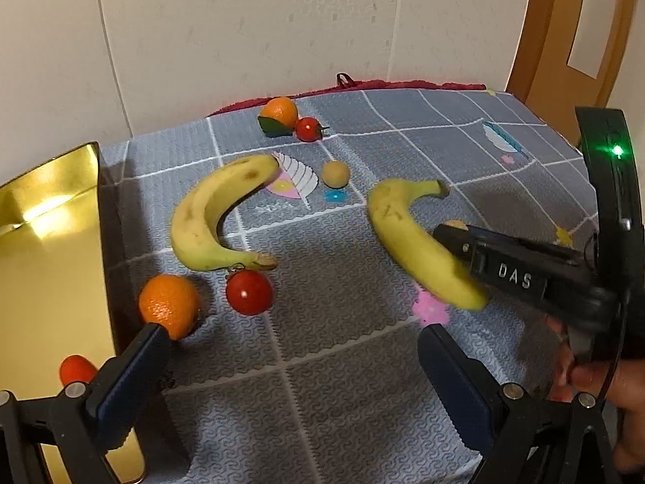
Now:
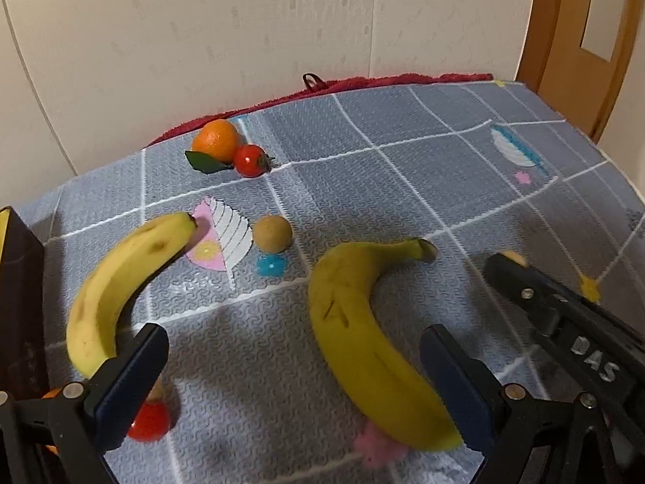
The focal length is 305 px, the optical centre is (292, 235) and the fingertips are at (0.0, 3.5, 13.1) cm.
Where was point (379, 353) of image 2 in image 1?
[425, 237]
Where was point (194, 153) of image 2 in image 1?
[266, 119]
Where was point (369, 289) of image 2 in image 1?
[408, 207]
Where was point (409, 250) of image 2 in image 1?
[432, 187]
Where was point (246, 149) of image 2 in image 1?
[306, 120]
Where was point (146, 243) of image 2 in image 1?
[243, 171]
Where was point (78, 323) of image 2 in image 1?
[187, 221]
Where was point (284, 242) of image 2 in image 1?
[345, 180]
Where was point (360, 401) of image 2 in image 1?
[417, 266]
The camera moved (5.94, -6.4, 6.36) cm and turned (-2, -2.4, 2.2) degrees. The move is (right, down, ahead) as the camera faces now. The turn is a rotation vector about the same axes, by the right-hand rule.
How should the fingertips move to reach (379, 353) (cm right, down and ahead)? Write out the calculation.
Same point in image 1: (425, 237)
Lens distortion: too large to triangulate
Depth ≈ 12.3 cm
Right of the camera ≈ 3.8 cm
Down from the camera ≈ 5.2 cm
From the fingertips = (right, down, depth) - fingertips = (3.8, 5.2, 12.3) - (0.0, 3.5, 13.1) = (3.8, 1.7, -0.8) cm
Is that point where the fingertips would close? maybe
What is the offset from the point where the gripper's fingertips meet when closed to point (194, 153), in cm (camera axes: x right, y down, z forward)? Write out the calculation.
Same point in image 1: (266, 119)
Lens distortion: small
Corrected for the turn = (266, 119) rotated by (2, 2.4, -2.2) degrees = (274, 108)
Parallax in x = 274 - 194 = 80 px
Pixels from centre = 274 - 292 = -18 px
Depth = (focal length × move right - pixels from centre × move ahead) / parallax = (305 × 5.94 - (-18) × 6.36) / 80 = (1811.7 - (-114.48)) / 80 = 1926.18 / 80 = 24.1 cm
Right of the camera ≈ -8.2 cm
Down from the camera ≈ -6.8 cm
From the fingertips = (right, down, depth) - fingertips = (-8.2, -6.8, 24.1) - (0.0, 3.5, 13.1) = (-8.2, -10.3, 11.0) cm
Is that point where the fingertips would close? no
